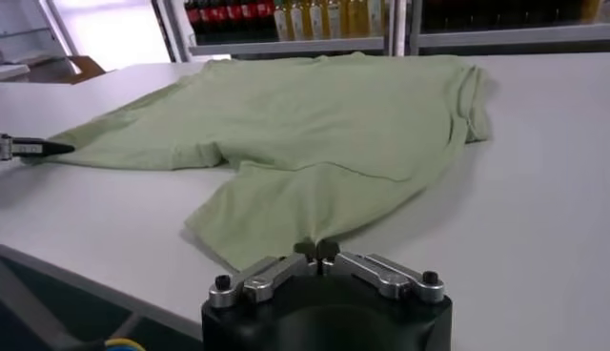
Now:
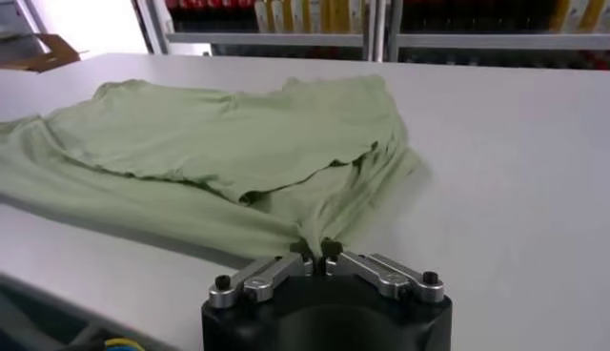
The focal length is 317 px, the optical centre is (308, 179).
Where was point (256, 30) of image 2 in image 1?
[276, 38]
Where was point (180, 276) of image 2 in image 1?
[218, 263]
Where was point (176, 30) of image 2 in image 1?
[199, 43]
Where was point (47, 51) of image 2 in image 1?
[78, 71]
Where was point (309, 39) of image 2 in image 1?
[328, 44]
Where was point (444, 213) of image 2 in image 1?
[491, 197]
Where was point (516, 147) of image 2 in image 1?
[561, 131]
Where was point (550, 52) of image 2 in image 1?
[581, 45]
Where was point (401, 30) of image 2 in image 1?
[422, 31]
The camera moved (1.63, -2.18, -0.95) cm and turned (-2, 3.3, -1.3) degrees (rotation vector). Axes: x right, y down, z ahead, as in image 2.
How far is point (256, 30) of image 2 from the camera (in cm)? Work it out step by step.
Same point in image 1: (276, 38)
Lens distortion: small
Corrected for the turn = (276, 38) rotated by (2, -3.3, 1.3) degrees = (260, 23)
Parallax in y = 23 - 30 = -7 px, too small to triangulate
Depth ≈ 123.5 cm
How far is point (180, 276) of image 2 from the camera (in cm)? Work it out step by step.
Same point in image 1: (218, 263)
Lens distortion: small
Corrected for the turn = (218, 263) rotated by (2, -3.3, 1.3) degrees = (197, 250)
Parallax in y = 250 - 276 = -26 px
Pixels from centre = 250 - 179 = 71 px
Depth = (focal length × move down - pixels from centre × move ahead) / parallax = (317 × (-2.18) - 71 × (-0.95)) / (-26) = (-691.06 - (-67.45)) / (-26) = -623.61 / (-26) = 24.0 cm
